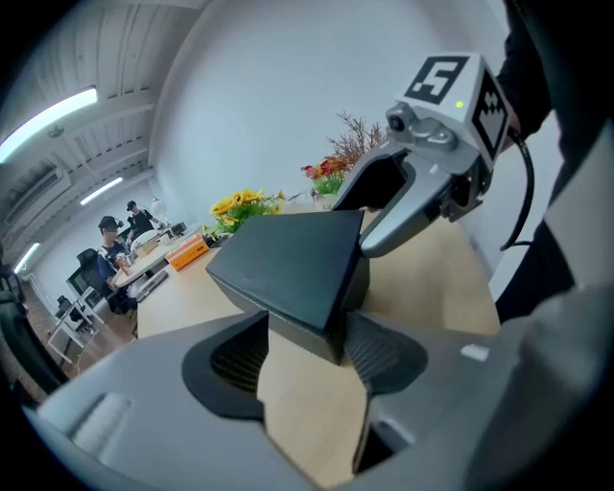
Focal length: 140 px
what's the real distance the box at (287, 265) to pixel (425, 220)
A rough figure will do.
around 11 centimetres
How far from the camera would you say the box at (287, 265) is? A rough figure will do.
around 12 centimetres
For pixel (342, 165) and pixel (426, 263), how much farther from the camera is the first? A rough figure will do.
around 22 centimetres
What depth does the camera see pixel (271, 266) at? A rough figure will do.
around 12 centimetres
Find the distance between pixel (283, 342) and the camera. A rough figure will do.
around 17 centimetres
If I'm looking through this camera, how far away is pixel (425, 220)? A rough figure will do.
around 9 centimetres
What's the range from the camera to pixel (401, 204)? A rough figure will do.
around 9 centimetres
